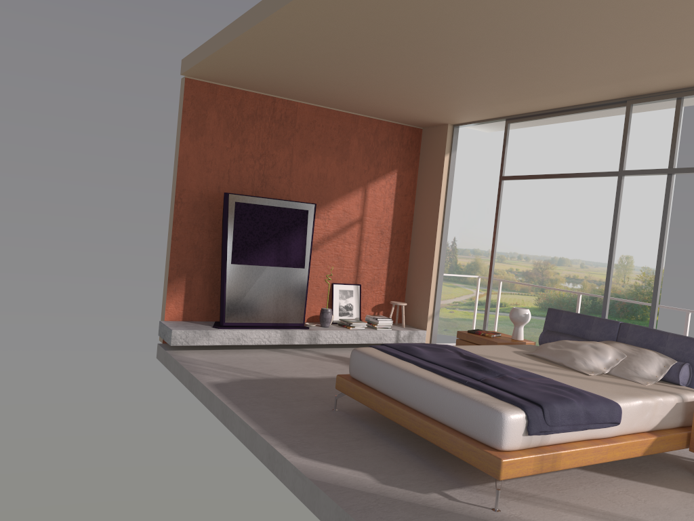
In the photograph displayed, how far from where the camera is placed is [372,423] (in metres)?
4.90

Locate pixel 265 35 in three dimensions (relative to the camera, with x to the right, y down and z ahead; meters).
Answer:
(-0.71, -1.95, 5.22)

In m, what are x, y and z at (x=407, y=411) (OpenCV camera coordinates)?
(0.43, 1.08, 4.29)

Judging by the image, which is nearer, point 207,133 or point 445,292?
point 207,133

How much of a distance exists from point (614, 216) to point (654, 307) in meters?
1.00

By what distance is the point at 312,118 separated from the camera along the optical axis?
7.89 meters

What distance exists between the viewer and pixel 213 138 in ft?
23.8

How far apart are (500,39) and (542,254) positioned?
2091 centimetres

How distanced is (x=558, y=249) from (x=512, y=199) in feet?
9.00

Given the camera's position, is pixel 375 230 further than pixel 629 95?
Yes

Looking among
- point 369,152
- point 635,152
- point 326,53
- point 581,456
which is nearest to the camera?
point 581,456

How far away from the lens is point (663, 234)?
224 inches

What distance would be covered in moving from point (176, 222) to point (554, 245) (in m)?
20.2

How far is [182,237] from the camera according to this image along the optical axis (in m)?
7.17

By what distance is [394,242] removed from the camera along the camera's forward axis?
872 cm

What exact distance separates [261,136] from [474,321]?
4.06m

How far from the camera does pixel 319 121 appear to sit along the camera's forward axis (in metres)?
7.95

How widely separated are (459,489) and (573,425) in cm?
84

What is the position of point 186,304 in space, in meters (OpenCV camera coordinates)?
(-1.94, 0.53, 7.26)

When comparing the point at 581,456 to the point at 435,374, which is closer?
the point at 581,456

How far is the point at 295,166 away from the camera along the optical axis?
308 inches

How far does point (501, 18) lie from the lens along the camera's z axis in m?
4.31

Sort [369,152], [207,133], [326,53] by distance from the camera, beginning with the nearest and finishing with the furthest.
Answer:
[326,53]
[207,133]
[369,152]
